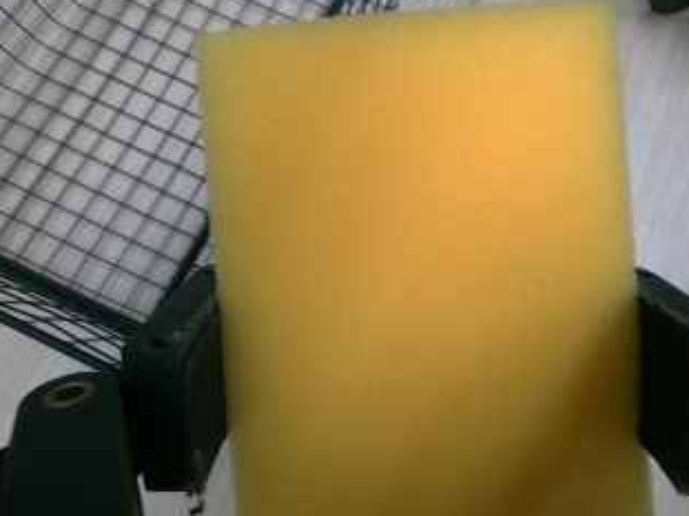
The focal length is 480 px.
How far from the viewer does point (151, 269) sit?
21.4cm

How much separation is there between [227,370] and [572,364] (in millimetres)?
57

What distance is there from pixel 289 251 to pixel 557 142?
0.04 metres

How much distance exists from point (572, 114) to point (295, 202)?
0.04 metres

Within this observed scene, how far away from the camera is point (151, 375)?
0.219 feet

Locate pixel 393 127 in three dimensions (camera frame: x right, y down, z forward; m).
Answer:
(0.007, -0.019, 0.071)

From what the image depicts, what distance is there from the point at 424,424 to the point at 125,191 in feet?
0.63

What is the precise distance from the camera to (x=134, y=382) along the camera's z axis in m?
0.07

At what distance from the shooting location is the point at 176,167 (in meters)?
0.22

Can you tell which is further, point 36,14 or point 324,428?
point 36,14

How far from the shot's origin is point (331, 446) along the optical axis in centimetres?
7.7

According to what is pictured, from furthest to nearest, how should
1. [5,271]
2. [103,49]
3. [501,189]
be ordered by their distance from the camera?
1. [103,49]
2. [5,271]
3. [501,189]

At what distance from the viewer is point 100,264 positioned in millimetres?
215

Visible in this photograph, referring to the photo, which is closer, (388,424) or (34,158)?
(388,424)

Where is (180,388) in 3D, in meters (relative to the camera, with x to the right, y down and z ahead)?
(-0.022, 0.018, 0.068)

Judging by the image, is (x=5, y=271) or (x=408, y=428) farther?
(x=5, y=271)

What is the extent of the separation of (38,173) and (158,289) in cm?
7.7

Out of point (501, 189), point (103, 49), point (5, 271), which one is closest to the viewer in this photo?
point (501, 189)

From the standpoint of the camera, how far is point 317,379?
0.250 feet

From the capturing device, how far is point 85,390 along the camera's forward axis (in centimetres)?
6.7

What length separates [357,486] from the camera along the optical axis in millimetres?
78

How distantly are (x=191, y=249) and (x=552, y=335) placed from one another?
0.570ft

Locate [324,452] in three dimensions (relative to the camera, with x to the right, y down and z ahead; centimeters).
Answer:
(-0.3, 3.1, 7.8)
